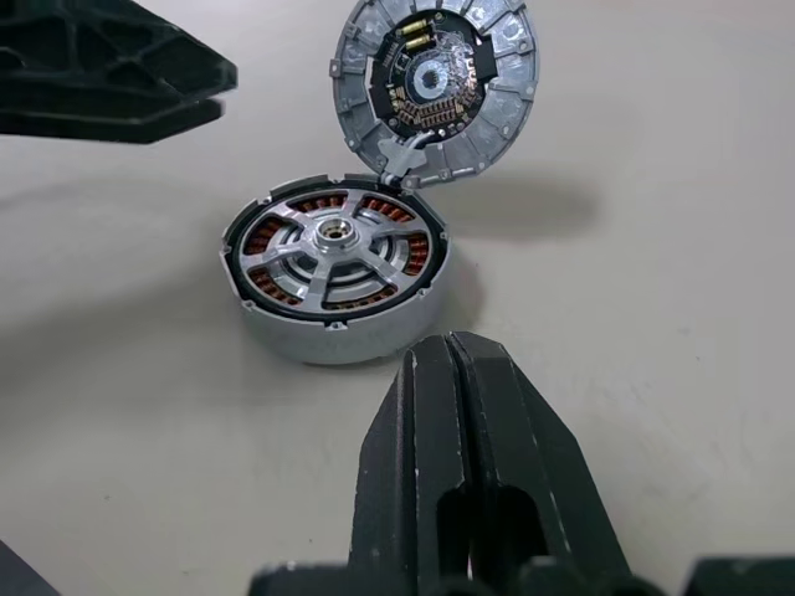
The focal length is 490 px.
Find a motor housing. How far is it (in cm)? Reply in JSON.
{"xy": [339, 338], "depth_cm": 18.0}
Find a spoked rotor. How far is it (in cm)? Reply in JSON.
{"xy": [333, 232], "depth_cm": 20.2}
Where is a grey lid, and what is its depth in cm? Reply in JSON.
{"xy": [503, 88], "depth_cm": 20.5}
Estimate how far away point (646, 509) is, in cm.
14.9
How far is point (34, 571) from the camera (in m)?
0.142
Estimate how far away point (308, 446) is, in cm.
16.7
